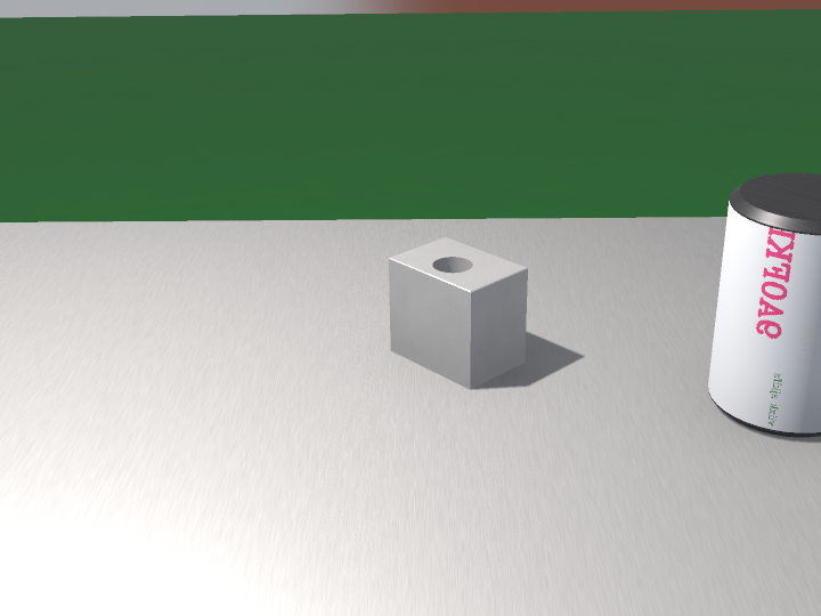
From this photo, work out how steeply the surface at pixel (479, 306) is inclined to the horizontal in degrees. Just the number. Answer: 90
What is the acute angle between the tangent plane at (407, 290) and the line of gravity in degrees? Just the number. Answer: 0
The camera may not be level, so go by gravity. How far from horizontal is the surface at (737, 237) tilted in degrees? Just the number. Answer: 90
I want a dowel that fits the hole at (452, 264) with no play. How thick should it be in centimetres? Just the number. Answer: 2.1
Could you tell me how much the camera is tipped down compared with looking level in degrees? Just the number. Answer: 26
